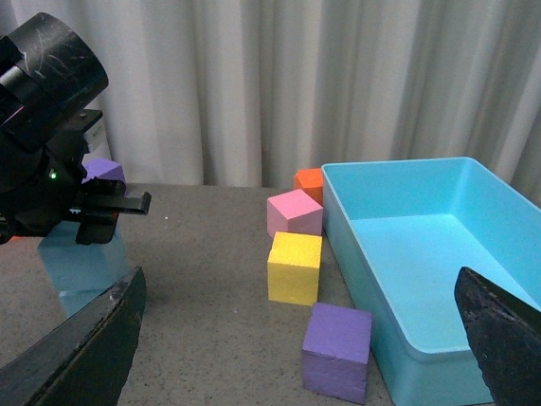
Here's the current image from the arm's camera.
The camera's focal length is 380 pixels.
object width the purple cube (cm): 5.7
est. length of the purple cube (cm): 8.0
